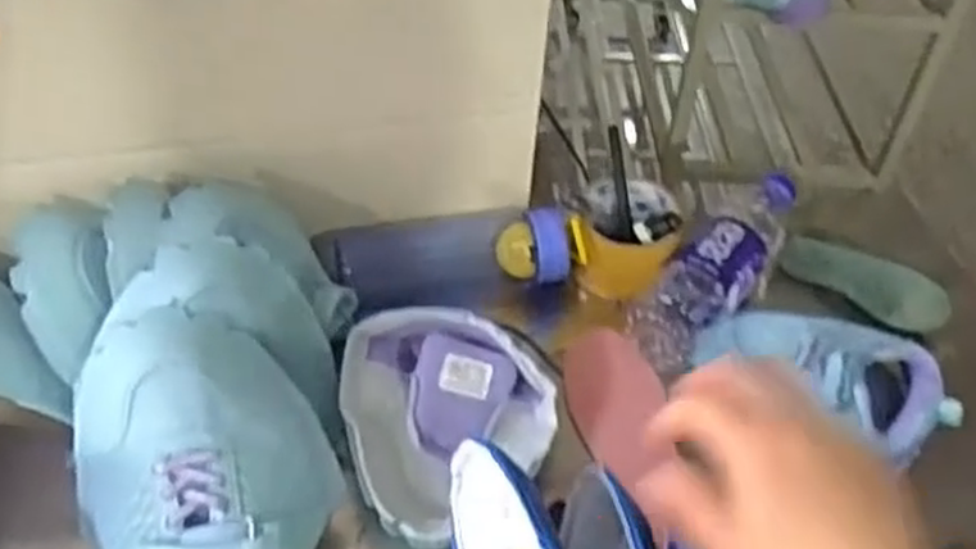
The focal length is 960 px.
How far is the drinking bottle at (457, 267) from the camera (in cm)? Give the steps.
Edges: (315, 240), (567, 296)
Physical size ≈ 20.6 cm
Apparent size = sqrt((567 - 315)^2 + (296 - 240)^2) = 258 px
Distance from the camera = focal length * physical size / apparent size = 960 * 20.6 / 258 = 76.7 cm
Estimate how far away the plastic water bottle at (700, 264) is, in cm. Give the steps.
Edges: (796, 186), (640, 349)
Physical size ≈ 18.4 cm
Apparent size = sqrt((796 - 640)^2 + (349 - 186)^2) = 226 px
Distance from the camera = focal length * physical size / apparent size = 960 * 18.4 / 226 = 78.2 cm
